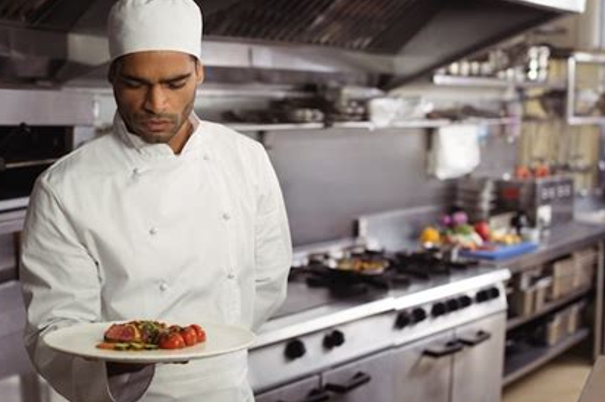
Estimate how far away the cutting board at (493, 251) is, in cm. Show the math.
Opposite edges: (459, 256), (537, 246)
True size ≈ 38.6 cm
Size in the image = √((537 − 459)² + (256 − 246)²) = 79 px
Focal length ≈ 950 px
Distance = focal length × true size / size in the image = 950 × 38.6 / 79 = 464.2 cm
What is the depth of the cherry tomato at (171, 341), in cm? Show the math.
Opposite edges: (158, 343), (184, 340)
True size ≈ 4.7 cm
Size in the image = √((184 − 158)² + (343 − 340)²) = 26 px
Distance = focal length × true size / size in the image = 950 × 4.7 / 26 = 171.7 cm
